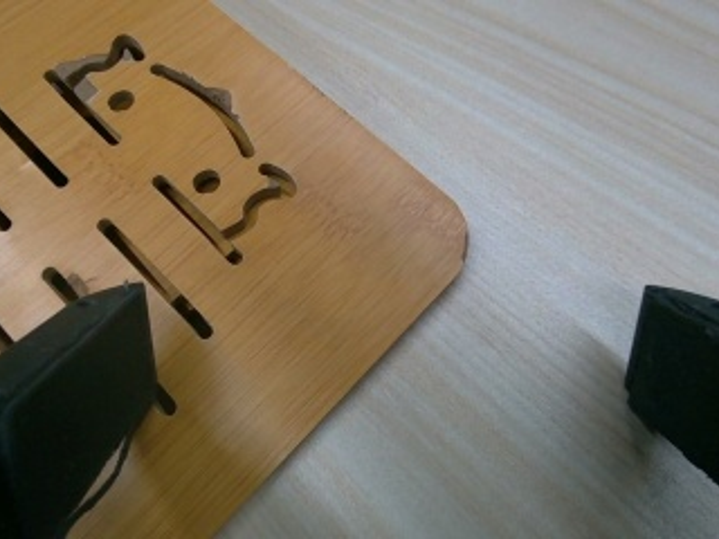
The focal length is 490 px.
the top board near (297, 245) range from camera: 0.105 m
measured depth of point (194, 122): 0.114 m
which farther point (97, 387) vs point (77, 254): point (77, 254)
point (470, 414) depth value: 0.097 m
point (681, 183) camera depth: 0.117 m
